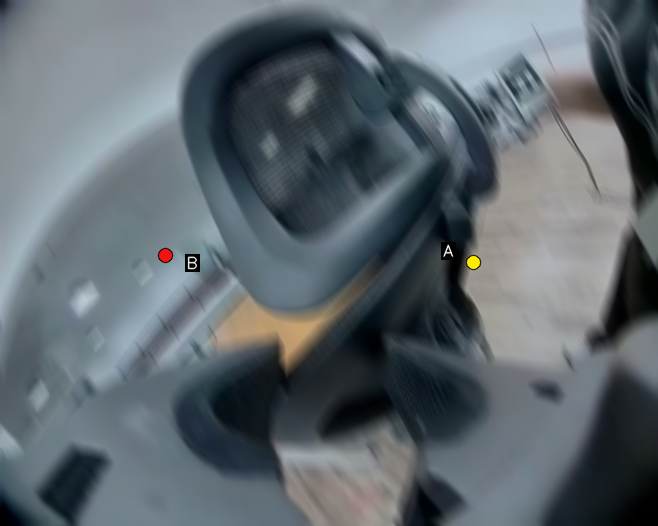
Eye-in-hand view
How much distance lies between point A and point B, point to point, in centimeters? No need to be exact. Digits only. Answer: 730
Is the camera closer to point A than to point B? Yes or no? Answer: yes
